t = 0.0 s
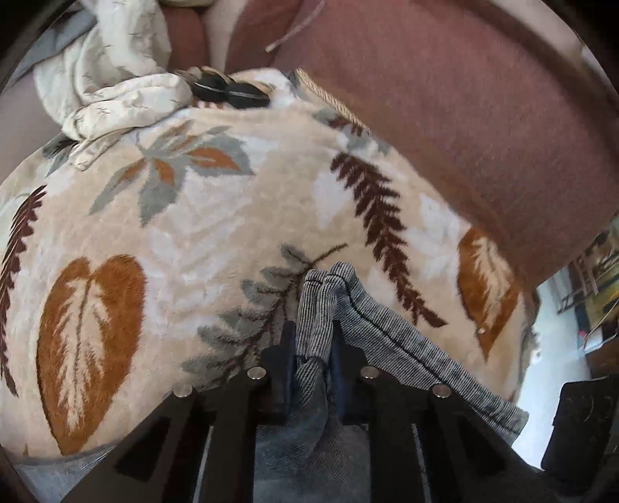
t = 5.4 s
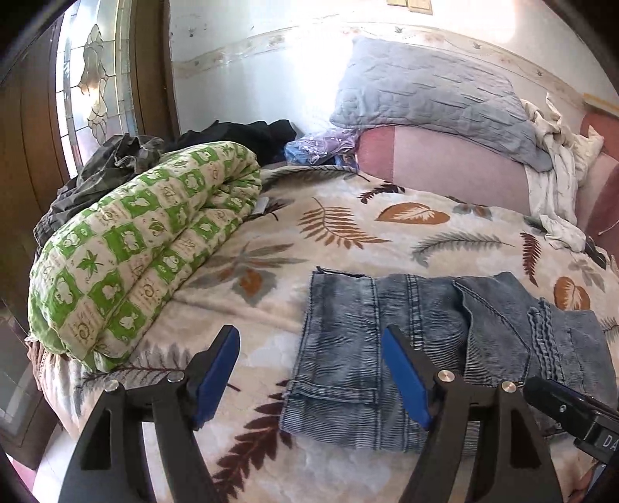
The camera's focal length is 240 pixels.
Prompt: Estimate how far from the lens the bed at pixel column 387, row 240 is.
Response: about 14.8 in

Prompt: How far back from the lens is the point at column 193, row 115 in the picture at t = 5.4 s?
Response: about 34.8 in

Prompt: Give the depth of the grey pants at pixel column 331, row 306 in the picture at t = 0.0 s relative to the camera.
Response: about 5.3 in

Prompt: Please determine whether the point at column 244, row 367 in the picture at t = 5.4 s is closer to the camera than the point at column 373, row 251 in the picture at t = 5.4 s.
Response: yes

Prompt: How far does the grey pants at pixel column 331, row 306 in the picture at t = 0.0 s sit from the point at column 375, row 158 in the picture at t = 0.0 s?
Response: about 8.1 in

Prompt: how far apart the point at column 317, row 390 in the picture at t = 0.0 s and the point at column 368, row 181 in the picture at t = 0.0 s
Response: about 8.2 in

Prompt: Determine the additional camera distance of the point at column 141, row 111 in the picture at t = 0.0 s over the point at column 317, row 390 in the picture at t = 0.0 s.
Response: about 2.8 in

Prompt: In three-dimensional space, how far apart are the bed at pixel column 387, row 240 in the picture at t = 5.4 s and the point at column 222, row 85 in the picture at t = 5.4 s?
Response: about 39.2 in

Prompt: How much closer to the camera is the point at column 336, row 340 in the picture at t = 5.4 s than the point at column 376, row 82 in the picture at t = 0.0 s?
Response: 3.8 in

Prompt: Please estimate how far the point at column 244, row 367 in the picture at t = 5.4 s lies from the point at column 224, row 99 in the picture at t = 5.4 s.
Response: about 42.6 in

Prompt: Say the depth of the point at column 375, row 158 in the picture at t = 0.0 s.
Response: about 10.0 in

